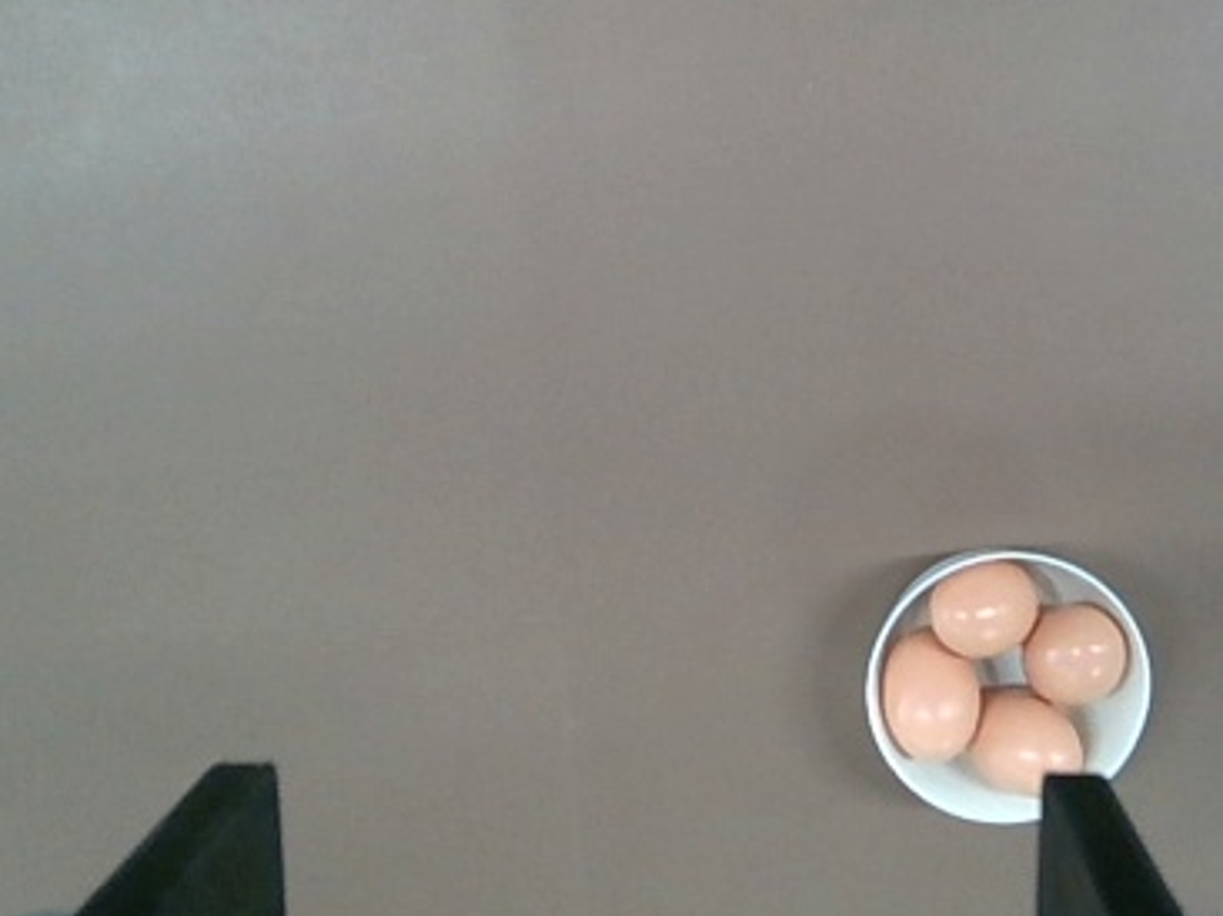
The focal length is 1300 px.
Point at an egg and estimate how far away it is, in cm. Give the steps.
Location: (930, 690)
Edges: (932, 636), (932, 760)
Size in pixels = 760 - 636 = 124 px
Real size ~ 5.1 cm
Depth = focal length * real size / size in pixels = 1300 * 5.1 / 124 = 53.5 cm
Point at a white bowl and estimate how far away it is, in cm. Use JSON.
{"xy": [1107, 723], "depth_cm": 54.6}
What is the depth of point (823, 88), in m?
0.550
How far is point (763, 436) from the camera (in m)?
0.569
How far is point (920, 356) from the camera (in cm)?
56.4
